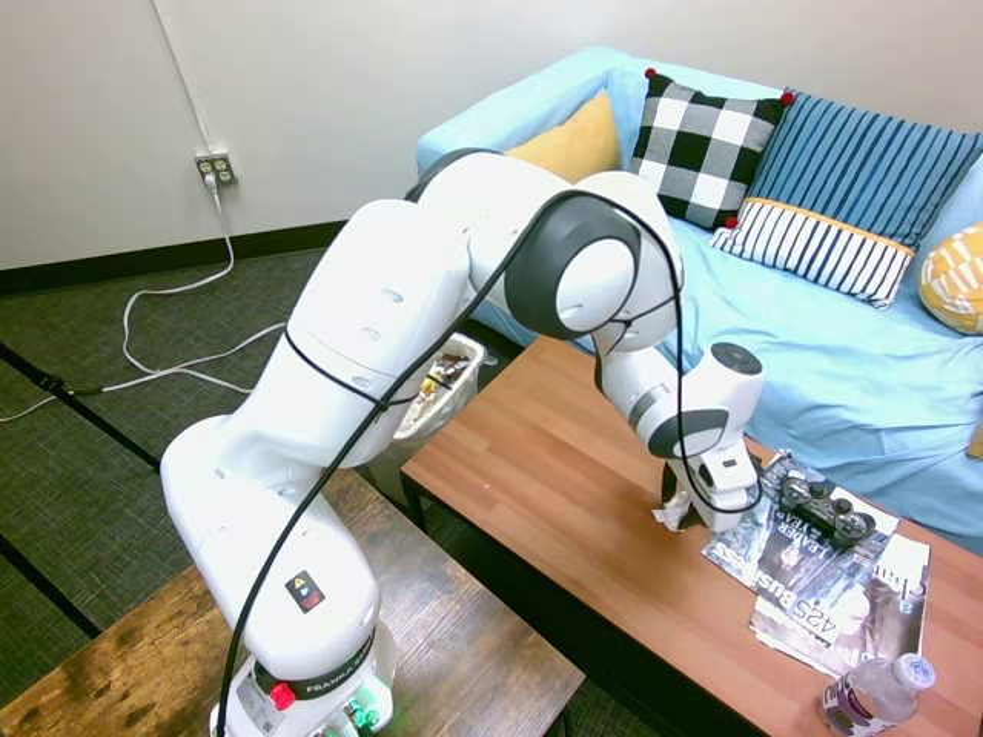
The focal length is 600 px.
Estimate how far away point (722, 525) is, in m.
0.837
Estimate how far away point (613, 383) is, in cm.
79.8
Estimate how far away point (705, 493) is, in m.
0.852
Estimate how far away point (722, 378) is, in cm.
73.8
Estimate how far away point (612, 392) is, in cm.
80.2
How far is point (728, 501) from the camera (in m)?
0.814
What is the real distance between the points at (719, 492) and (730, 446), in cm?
6.4
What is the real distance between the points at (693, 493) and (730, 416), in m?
0.184
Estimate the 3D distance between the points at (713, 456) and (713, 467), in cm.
1.6
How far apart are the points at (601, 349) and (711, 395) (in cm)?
14.5
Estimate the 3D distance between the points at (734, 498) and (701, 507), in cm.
6.5
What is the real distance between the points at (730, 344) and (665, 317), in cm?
25.0
